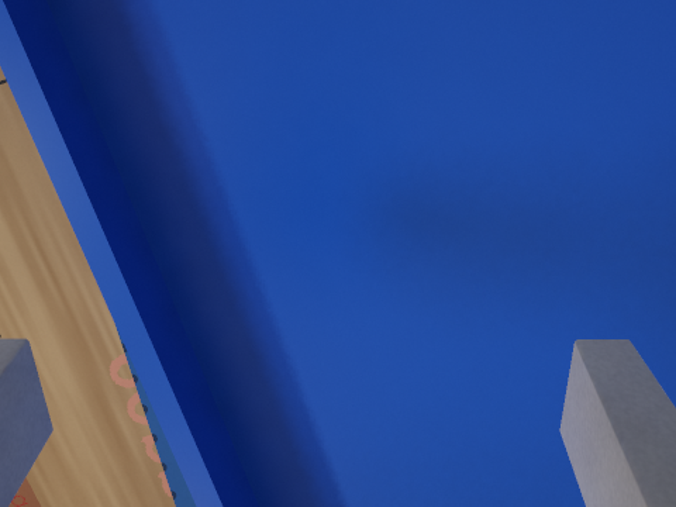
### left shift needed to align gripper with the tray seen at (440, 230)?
No.

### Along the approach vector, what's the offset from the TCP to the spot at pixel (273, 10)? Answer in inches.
About 4.1 inches.

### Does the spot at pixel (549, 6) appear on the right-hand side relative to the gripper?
Yes.

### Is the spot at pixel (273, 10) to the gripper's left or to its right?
Hmm, left.

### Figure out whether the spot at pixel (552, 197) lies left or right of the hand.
right

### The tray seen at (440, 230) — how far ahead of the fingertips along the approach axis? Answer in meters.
0.093 meters along the approach axis.

